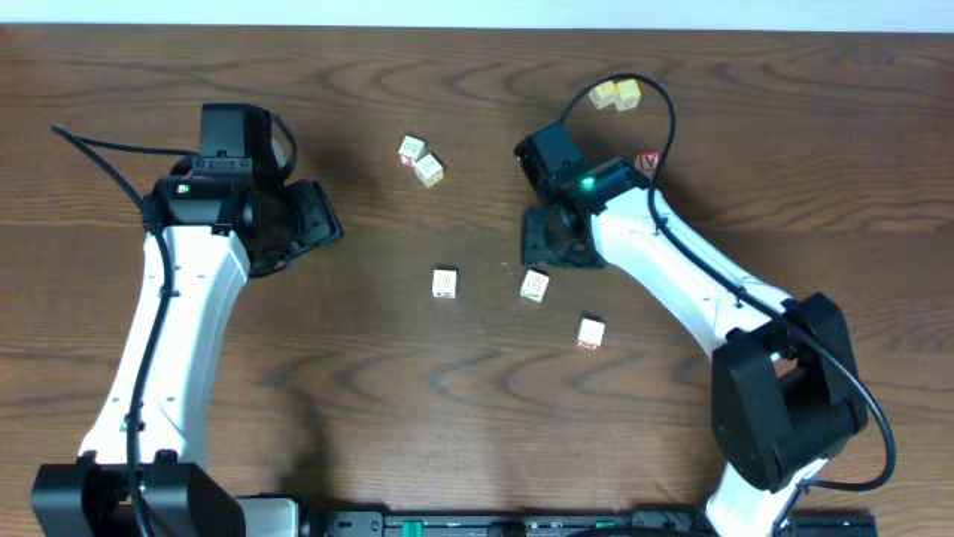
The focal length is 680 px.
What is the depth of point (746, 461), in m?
0.502
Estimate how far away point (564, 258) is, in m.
0.792
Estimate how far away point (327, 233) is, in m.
0.696
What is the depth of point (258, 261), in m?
0.703
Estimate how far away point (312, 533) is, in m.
0.707
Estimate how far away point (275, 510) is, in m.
0.640
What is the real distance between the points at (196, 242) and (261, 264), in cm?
20.8
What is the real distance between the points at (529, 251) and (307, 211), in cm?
25.6
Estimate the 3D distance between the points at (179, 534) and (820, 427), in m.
0.430
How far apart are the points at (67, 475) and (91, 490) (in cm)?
4.6
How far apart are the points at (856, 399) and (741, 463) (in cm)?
9.3
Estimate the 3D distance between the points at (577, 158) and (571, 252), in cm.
11.6
